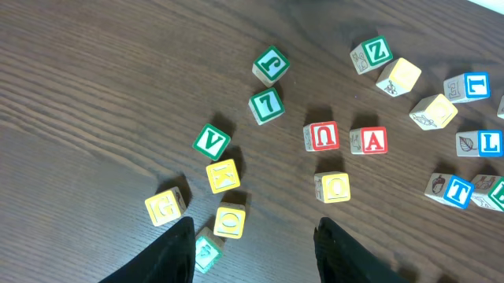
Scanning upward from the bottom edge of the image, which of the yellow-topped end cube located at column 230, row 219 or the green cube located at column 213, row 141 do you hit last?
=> the green cube
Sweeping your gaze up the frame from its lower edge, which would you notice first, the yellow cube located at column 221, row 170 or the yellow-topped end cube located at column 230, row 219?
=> the yellow-topped end cube
